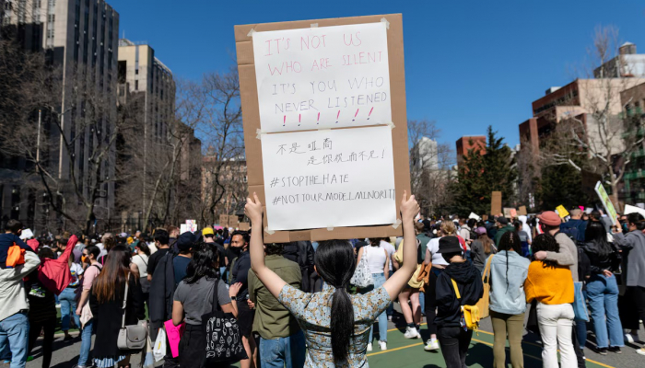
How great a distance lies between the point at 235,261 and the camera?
5.68 m

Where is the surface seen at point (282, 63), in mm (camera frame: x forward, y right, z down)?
(2486, -240, -726)

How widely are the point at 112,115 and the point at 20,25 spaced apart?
27368 mm

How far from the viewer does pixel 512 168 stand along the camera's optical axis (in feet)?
166

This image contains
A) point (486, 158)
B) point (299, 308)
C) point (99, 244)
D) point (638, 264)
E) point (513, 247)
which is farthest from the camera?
point (486, 158)

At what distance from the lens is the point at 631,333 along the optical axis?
24.3 feet

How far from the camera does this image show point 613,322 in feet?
21.6

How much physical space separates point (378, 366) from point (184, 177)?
96.8 feet

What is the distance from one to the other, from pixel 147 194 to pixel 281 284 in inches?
1331

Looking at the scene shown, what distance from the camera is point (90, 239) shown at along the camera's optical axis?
41.1ft

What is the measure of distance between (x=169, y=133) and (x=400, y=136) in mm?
28023

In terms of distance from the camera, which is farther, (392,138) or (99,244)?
(99,244)

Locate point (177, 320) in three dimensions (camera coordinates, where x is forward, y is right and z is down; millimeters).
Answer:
(4488, -1570, 1480)

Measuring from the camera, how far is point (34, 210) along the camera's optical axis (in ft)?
169

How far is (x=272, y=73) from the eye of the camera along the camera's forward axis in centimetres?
249

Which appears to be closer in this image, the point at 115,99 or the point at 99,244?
the point at 99,244

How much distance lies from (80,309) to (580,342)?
6991 millimetres

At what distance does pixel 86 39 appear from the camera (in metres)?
69.6

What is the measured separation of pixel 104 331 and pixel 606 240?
744 cm

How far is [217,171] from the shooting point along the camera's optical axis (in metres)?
25.7

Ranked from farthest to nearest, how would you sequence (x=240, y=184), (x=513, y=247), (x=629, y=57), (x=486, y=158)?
(x=629, y=57), (x=486, y=158), (x=240, y=184), (x=513, y=247)

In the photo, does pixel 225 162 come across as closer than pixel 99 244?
No

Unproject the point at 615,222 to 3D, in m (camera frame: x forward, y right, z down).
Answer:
(8.05, 5.69, 0.74)
